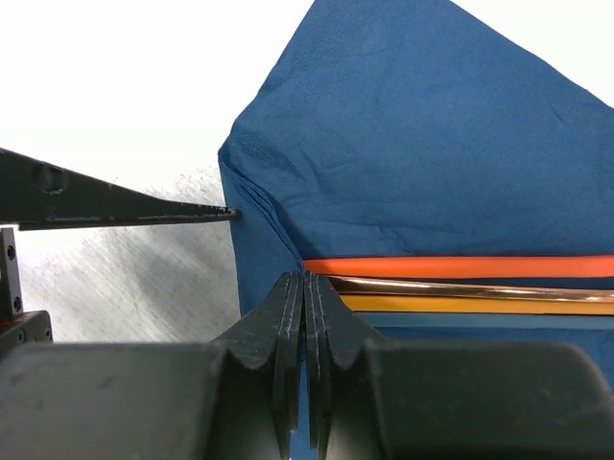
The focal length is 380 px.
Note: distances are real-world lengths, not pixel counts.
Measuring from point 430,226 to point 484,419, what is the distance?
131 millimetres

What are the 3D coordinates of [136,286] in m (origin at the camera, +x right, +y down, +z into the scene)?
(-0.094, 0.032, 0.209)

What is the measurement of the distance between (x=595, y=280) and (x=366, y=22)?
13.3 centimetres

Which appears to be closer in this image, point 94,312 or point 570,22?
point 570,22

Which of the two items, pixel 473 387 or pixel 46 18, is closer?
pixel 473 387

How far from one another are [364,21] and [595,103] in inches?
3.59

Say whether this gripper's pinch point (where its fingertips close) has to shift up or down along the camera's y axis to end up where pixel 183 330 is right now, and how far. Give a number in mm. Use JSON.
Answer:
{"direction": "down", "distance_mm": 36}

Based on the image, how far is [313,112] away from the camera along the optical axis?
0.540 ft

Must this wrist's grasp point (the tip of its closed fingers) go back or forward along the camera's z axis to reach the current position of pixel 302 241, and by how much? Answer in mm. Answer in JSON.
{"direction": "forward", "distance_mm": 23}

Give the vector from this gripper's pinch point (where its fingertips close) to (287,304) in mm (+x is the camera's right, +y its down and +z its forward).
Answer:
(-2, 2, -44)

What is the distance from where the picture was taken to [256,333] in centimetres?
8.4

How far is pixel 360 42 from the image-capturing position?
0.155 metres

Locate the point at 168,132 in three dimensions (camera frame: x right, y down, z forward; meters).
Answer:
(-0.069, -0.049, 0.191)

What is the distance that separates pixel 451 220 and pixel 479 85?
2.07 inches

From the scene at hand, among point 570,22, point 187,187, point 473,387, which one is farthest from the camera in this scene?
point 187,187

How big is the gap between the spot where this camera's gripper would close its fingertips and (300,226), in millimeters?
30

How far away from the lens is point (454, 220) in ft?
0.494

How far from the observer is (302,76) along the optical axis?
0.539ft

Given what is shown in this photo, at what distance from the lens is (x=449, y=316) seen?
0.494ft

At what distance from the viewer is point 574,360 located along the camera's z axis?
32mm

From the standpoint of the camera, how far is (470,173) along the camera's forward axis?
146 millimetres

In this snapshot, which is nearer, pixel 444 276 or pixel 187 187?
pixel 444 276

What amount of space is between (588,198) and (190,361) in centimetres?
15.4

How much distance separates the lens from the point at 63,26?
0.205 meters

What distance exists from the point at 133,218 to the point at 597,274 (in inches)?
6.46

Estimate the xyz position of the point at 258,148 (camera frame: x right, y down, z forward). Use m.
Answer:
(-0.021, -0.037, 0.173)

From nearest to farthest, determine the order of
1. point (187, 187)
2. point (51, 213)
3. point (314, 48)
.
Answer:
point (51, 213) → point (314, 48) → point (187, 187)
